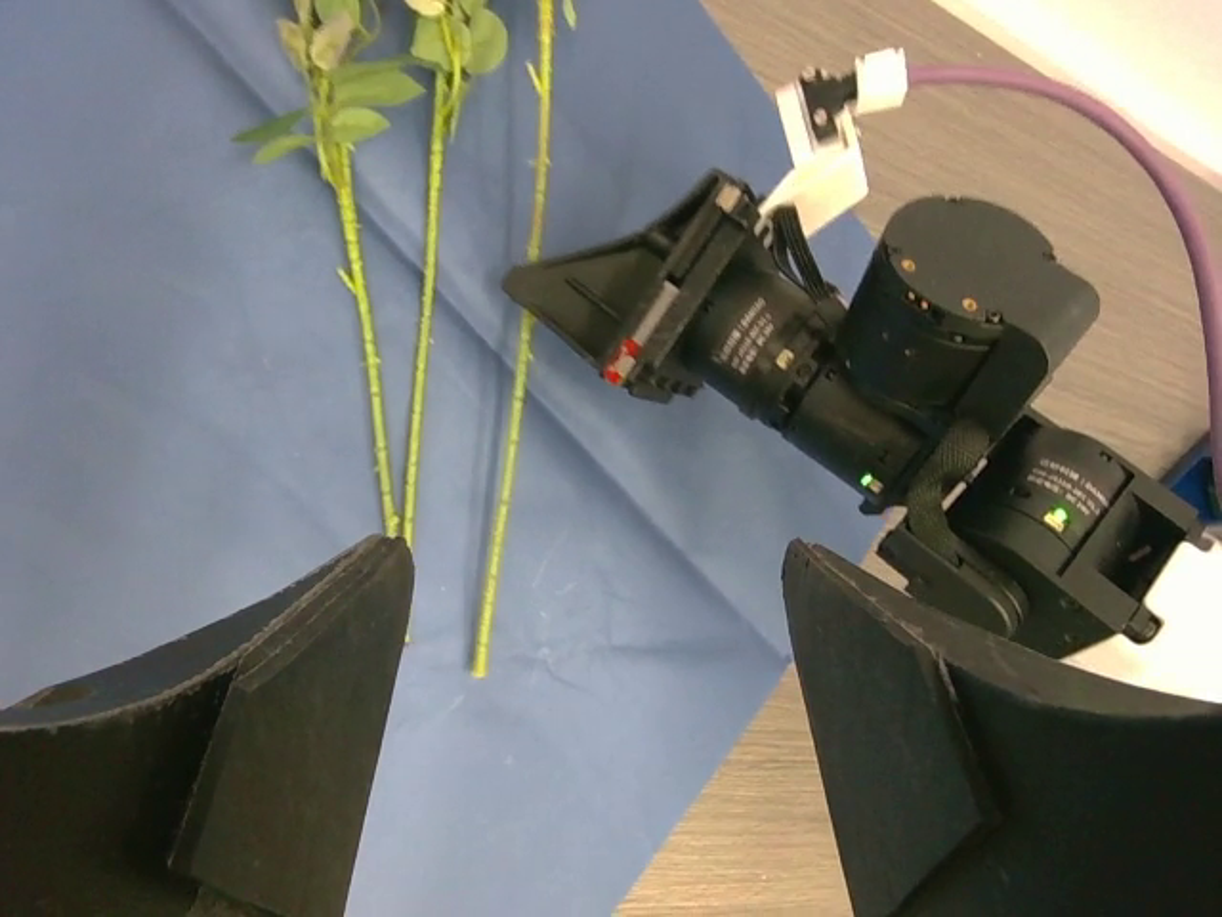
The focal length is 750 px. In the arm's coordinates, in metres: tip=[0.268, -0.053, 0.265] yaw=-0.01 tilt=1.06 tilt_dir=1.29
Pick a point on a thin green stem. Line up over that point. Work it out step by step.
Thin green stem: at (506, 495)
Going straight down, the gripper lands at: (385, 553)
Error right in the image ≈ 0.063 m
Error up in the image ≈ 0.030 m
Image right, in the arm's axes = (cos(yaw), sin(yaw)) = (cos(-0.01), sin(-0.01)) = (1.000, -0.010)
Image up, in the arm's axes = (-sin(yaw), cos(yaw)) = (0.010, 1.000)
Move = error right * image right + error up * image up = 0.063 * (1.000, -0.010) + 0.030 * (0.010, 1.000) = (0.063, 0.029) m
Target = tip + move = (0.268, -0.053) + (0.063, 0.029) = (0.331, -0.024) m
Length of the move = sqrt(0.063^2 + 0.029^2) = 0.069 m
Lined up to begin with (within 0.02 m)? 0.069 >= 0.02, so no
